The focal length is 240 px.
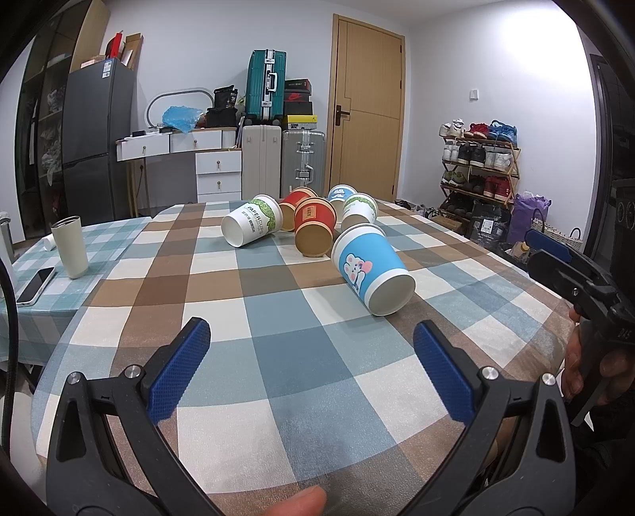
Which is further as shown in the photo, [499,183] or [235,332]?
[499,183]

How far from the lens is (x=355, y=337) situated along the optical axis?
8.12 inches

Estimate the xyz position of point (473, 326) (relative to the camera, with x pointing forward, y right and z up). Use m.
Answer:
(0.213, 0.176, -0.085)

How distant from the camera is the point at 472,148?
1.475m

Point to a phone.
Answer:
[35, 284]

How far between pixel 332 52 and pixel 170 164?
1962mm

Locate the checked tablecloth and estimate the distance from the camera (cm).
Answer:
[278, 341], 19.8 cm

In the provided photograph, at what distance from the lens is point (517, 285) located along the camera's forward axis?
0.290m

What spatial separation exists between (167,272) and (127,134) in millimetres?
2161

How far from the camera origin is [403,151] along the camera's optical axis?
8.636 feet

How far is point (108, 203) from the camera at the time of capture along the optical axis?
1363mm

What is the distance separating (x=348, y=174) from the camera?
2528 mm

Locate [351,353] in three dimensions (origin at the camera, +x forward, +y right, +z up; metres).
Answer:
(0.188, 0.033, -0.087)

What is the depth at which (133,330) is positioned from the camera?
7.03 inches

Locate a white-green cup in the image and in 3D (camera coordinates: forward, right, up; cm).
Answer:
(251, 224), at (36.2, -9.1, 3.7)

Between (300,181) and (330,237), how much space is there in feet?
5.281

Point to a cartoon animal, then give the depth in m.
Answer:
[354,270], 0.243 m

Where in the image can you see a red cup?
(315, 230)

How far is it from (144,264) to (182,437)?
272 mm

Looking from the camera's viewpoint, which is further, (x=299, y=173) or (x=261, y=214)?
(x=299, y=173)

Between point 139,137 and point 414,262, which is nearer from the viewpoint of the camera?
point 414,262

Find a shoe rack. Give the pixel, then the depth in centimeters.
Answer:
(478, 166), 147.2 centimeters

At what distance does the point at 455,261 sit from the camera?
0.367m
